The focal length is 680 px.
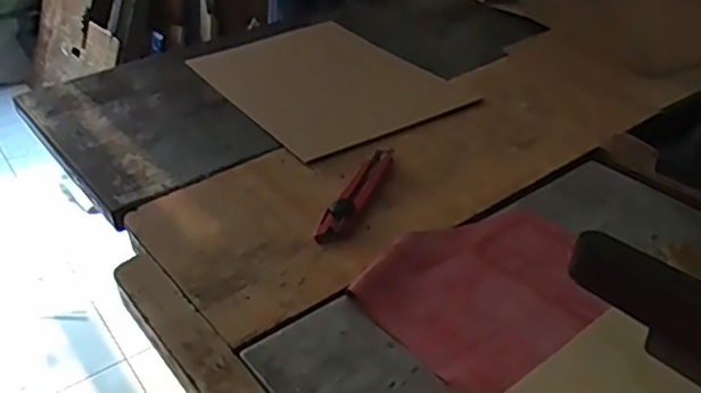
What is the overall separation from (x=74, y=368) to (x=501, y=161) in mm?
1408

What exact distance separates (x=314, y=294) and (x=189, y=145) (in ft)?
0.912

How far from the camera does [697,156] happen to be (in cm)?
64.2

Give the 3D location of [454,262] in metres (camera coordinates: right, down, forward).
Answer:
(0.085, 0.054, 0.550)

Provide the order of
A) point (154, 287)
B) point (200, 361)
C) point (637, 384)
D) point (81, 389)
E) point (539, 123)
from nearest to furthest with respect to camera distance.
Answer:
1. point (637, 384)
2. point (200, 361)
3. point (154, 287)
4. point (539, 123)
5. point (81, 389)

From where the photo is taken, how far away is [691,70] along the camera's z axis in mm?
819

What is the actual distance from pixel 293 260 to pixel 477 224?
0.165 m

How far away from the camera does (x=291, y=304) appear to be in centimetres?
51.9

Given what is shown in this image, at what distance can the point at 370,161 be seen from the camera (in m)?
0.677

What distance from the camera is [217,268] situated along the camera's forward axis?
0.555 meters

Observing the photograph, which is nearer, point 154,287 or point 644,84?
point 154,287

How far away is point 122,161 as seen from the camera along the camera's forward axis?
2.339 feet

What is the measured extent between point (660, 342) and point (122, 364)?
1524 millimetres

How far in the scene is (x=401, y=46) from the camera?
3.344 feet

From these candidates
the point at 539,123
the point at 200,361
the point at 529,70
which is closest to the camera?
the point at 200,361

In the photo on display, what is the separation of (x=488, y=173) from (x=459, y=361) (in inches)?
10.08

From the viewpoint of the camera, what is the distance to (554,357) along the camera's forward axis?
461 millimetres

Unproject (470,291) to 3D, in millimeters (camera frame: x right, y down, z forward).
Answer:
(93, 73, 522)

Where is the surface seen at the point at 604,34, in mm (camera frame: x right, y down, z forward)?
(344, -219, 915)

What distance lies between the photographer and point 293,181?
2.136 feet

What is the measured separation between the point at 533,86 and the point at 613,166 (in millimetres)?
195

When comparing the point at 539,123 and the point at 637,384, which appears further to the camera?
the point at 539,123

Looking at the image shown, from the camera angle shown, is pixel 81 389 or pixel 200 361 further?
pixel 81 389
